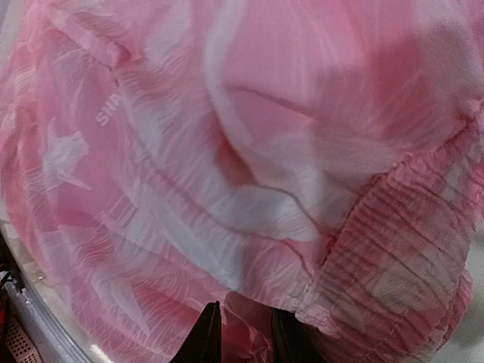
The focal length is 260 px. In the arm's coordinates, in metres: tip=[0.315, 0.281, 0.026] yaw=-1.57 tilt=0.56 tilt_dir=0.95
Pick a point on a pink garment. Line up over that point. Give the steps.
Pink garment: pixel (277, 153)
Where the gripper would land: (246, 313)
Gap right in the picture ~ 0.009 m
Gap up in the picture ~ 0.062 m
Picture right, in the arm's axes = (cos(yaw), sin(yaw)) = (cos(-1.57), sin(-1.57)) = (0.001, -1.000)
Picture up, in the arm's axes = (-sin(yaw), cos(yaw)) = (1.000, 0.001)
Move = gap right * picture right + gap up * picture up = 0.009 * (0.001, -1.000) + 0.062 * (1.000, 0.001) = (0.062, -0.009) m
Target = tip + move = (0.315, 0.281) + (0.062, -0.009) = (0.377, 0.272) m
Length of the move = sqrt(0.062**2 + (-0.009)**2) = 0.063 m
Lined up to begin with (within 0.02 m)? 0.063 >= 0.02, so no
